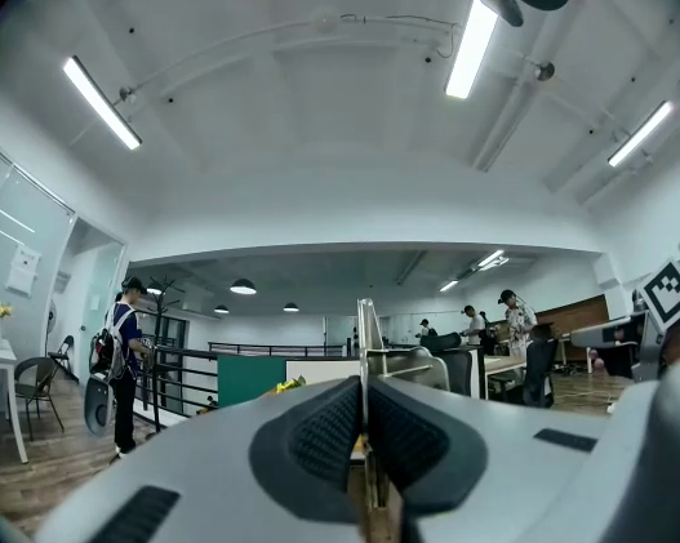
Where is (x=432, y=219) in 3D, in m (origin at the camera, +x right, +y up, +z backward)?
(1.039, 0.593, -2.016)

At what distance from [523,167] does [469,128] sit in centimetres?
141.7

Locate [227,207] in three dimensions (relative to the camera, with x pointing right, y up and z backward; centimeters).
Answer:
(-146.2, 83.9, -231.4)

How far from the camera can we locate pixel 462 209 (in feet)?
6.679

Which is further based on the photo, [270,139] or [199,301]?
[199,301]

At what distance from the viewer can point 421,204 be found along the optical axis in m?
2.099

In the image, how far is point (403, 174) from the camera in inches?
89.34

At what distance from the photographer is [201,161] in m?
2.565

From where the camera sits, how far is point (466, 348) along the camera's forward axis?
55.04 inches

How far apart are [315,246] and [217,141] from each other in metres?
2.241

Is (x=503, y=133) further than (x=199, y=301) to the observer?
No

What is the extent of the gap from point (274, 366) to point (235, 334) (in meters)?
5.376

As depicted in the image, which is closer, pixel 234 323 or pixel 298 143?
pixel 298 143

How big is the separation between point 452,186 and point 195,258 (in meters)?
3.407

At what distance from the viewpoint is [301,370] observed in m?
1.541

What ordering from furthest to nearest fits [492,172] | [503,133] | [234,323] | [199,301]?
[234,323], [199,301], [492,172], [503,133]

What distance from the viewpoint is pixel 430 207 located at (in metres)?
2.078

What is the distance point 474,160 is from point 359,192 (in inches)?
71.17

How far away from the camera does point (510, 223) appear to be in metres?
1.915

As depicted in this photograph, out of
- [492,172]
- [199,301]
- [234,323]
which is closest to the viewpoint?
[492,172]

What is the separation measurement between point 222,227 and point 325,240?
4.351 ft

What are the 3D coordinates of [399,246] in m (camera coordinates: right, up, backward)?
(0.641, 0.270, -2.041)

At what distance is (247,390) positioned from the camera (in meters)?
1.491
